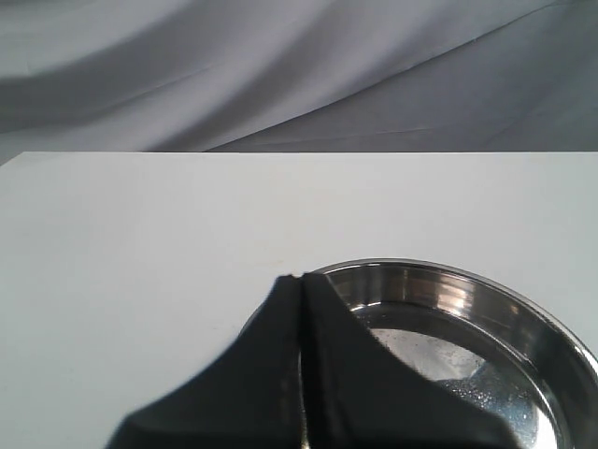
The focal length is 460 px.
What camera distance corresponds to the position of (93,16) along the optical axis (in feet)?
3.010

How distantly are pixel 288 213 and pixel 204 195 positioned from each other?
4.45 inches

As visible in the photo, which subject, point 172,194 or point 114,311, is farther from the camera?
point 172,194

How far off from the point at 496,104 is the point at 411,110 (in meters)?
0.188

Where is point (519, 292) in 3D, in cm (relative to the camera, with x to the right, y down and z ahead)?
(18.7, 7.5, 39.1)

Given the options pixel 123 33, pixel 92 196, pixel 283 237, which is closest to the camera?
pixel 283 237

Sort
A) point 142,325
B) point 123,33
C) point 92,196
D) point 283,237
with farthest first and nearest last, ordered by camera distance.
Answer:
point 123,33 → point 92,196 → point 283,237 → point 142,325

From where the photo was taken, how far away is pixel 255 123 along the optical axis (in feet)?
3.555

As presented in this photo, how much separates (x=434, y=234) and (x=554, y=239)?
0.112m

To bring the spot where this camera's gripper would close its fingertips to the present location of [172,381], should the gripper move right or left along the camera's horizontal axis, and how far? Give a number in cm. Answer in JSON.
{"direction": "left", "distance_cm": 9.1}

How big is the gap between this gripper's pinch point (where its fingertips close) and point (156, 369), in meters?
0.262

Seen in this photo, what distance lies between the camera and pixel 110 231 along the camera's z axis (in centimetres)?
50.3

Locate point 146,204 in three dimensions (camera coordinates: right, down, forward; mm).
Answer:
(-179, 1, 548)

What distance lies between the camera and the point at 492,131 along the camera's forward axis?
3.577 feet

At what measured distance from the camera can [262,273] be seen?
16.87 inches

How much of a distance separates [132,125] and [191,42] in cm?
24.2

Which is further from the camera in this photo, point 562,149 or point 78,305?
point 562,149

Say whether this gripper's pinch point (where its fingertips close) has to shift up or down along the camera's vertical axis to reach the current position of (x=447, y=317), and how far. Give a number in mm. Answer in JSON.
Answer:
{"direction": "down", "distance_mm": 55}

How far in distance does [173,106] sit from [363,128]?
442 mm

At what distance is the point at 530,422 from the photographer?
28.5 centimetres

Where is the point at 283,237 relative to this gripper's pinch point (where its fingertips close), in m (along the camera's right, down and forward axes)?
(-0.016, 0.003, 0.357)

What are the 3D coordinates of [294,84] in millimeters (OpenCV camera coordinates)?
(-6, -266, 1030)

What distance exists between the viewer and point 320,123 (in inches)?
42.90

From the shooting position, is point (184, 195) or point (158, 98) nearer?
point (184, 195)

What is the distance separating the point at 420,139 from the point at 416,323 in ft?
2.684

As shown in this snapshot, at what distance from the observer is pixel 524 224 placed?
47.4cm

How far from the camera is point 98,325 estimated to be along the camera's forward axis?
38.2cm
